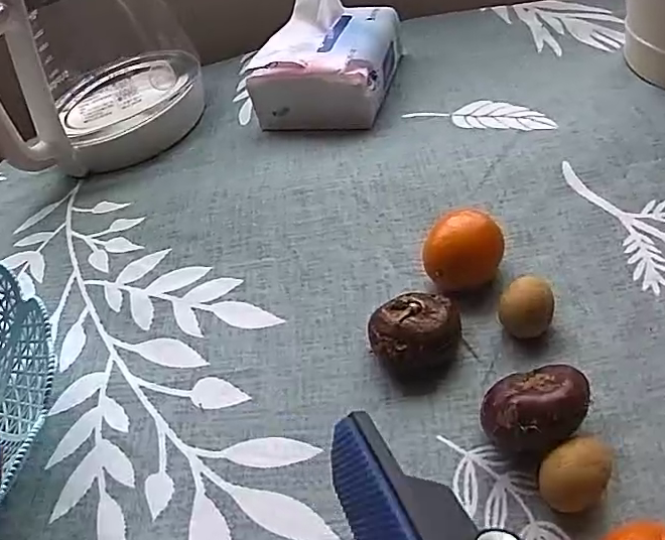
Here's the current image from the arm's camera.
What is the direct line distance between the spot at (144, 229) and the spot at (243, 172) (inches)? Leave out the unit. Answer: 3.0
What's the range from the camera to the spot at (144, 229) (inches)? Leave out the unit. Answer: 15.4
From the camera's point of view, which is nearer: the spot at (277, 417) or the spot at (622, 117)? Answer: spot at (277, 417)
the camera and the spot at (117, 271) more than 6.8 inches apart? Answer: Yes
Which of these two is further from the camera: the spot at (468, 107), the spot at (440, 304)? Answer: spot at (468, 107)
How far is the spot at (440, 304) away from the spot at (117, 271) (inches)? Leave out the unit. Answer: 7.9
